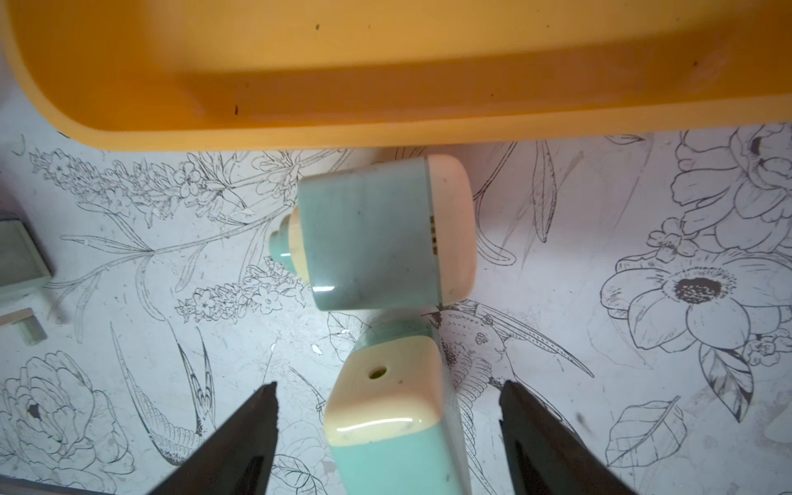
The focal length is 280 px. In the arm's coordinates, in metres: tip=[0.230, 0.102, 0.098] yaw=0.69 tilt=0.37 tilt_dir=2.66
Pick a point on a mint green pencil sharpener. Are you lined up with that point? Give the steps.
Mint green pencil sharpener: pixel (385, 411)
Spot straight below the gripper: (411, 305)
Offset right in the image ≈ -0.004 m
Offset up in the image ≈ -0.014 m
Image right, in the arm's axes = (cos(yaw), sin(yaw)) = (cos(0.69), sin(0.69)) = (0.771, 0.637)
Image up, in the arm's axes = (-sin(yaw), cos(yaw)) = (-0.637, 0.771)
Move = offset right × image right + offset up × image up = -0.004 × (0.771, 0.637) + (-0.014) × (-0.637, 0.771) = (0.006, -0.013) m
Target = tip + move = (0.230, 0.102) + (0.006, -0.013) = (0.236, 0.089) m
Distance to move = √(0.006² + (-0.013)²) = 0.014 m
Lined up (within 0.02 m)? 0.014 < 0.02, so yes
